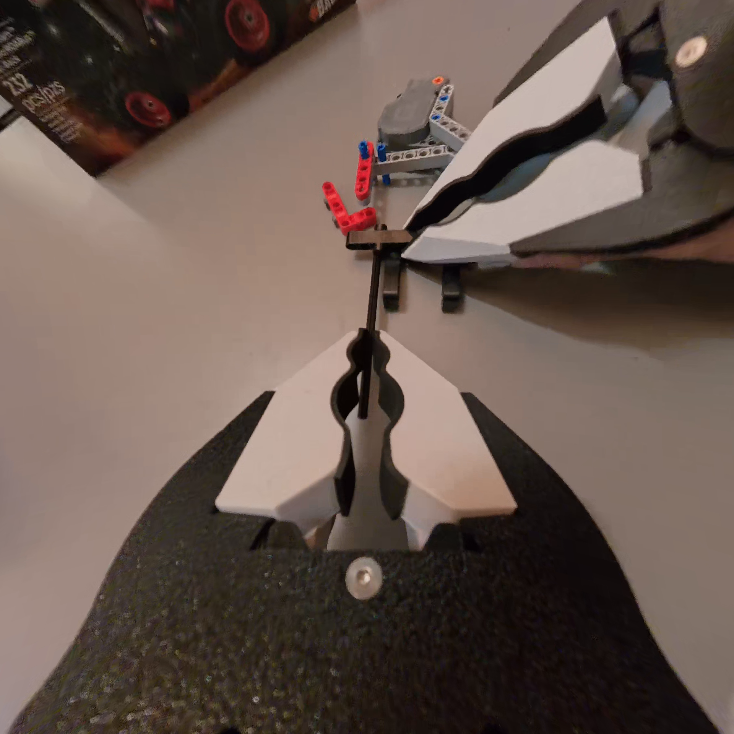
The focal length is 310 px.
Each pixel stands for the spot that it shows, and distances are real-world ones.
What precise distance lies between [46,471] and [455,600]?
0.753 ft

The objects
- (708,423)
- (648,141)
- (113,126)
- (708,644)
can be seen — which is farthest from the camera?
(113,126)

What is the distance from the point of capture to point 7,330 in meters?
0.204

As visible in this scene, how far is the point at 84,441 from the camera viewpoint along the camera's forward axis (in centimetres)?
17.4

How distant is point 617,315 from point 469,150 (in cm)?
11.0

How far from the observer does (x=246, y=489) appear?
0.222 feet

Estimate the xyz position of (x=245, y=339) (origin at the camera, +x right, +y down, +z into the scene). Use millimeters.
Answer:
(-71, -16, 181)

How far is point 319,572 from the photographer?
0.051 m

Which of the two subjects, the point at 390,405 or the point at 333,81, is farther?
the point at 333,81

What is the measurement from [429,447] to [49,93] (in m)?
0.311

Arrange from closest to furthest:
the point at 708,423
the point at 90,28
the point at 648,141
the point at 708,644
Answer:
1. the point at 648,141
2. the point at 708,644
3. the point at 708,423
4. the point at 90,28

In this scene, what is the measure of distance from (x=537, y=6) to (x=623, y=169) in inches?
9.94

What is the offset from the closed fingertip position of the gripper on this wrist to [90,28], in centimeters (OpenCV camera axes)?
(-16.6, -18.9, 3.2)

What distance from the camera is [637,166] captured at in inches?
3.72

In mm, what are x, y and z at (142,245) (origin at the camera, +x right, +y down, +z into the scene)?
(-154, -84, 212)

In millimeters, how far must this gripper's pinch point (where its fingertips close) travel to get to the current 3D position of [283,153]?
165

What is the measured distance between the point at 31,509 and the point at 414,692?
22.8cm

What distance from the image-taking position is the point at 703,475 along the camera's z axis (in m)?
0.132

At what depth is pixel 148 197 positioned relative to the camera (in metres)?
0.225

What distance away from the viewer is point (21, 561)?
15.8 centimetres

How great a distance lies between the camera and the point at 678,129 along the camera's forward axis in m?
0.088

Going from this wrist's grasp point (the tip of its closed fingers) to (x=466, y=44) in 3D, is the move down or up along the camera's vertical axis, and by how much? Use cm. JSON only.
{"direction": "up", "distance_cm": 22.6}

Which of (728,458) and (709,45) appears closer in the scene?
(709,45)

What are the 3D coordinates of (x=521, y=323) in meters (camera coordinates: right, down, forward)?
(0.081, -0.023, 0.162)

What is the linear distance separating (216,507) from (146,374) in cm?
15.6

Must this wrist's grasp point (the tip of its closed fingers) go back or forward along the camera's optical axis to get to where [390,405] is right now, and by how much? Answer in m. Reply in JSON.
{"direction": "back", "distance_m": 0.049}
